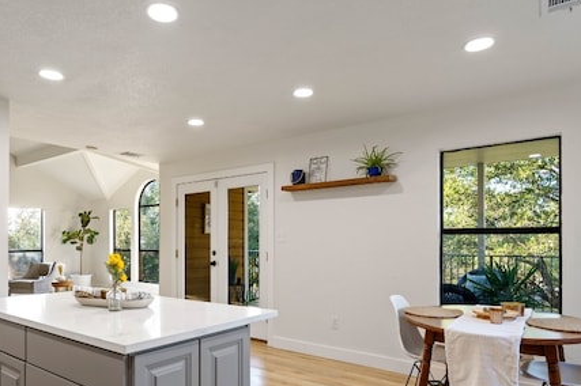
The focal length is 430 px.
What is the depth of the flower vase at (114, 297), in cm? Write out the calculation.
Edge pixels: (113, 282), (115, 311)
True size ≈ 14.1 cm
Apparent size = √((115 - 113)² + (311 - 282)²) = 29 px
Depth = focal length × true size / apparent size = 430 × 14.1 / 29 = 209.1 cm
